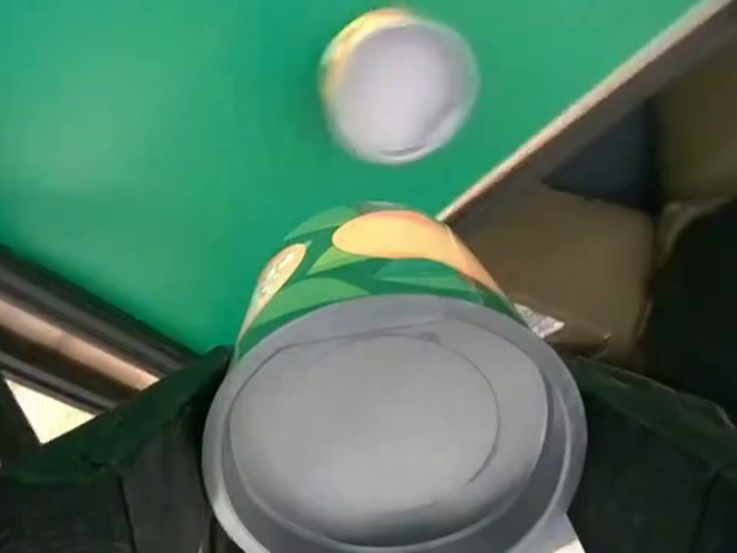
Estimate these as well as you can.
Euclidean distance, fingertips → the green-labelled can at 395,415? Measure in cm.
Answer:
2.5
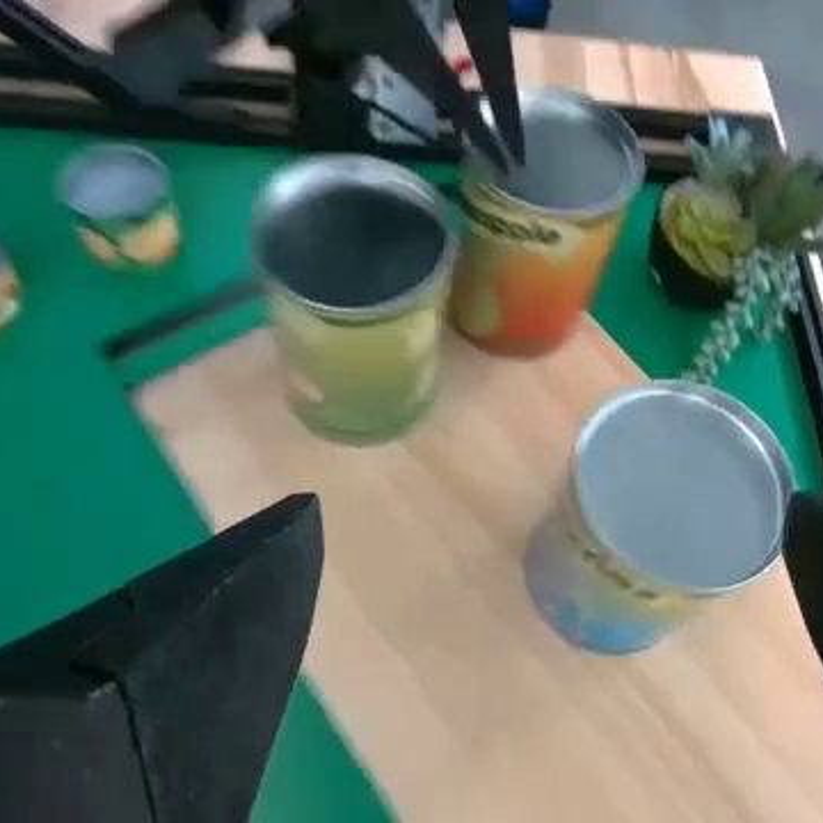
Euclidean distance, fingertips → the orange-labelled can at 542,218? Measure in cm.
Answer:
18.3
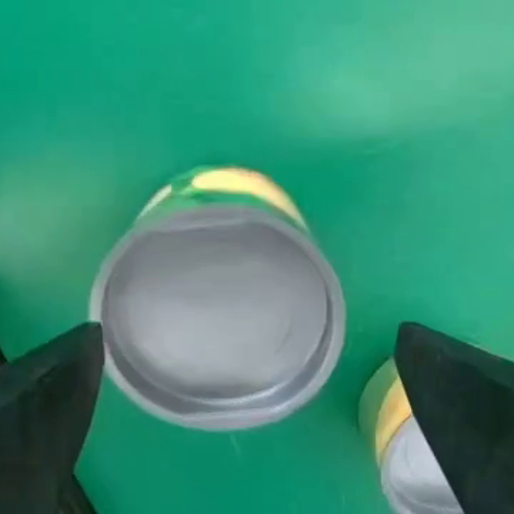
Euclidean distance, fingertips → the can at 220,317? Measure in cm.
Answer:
1.7
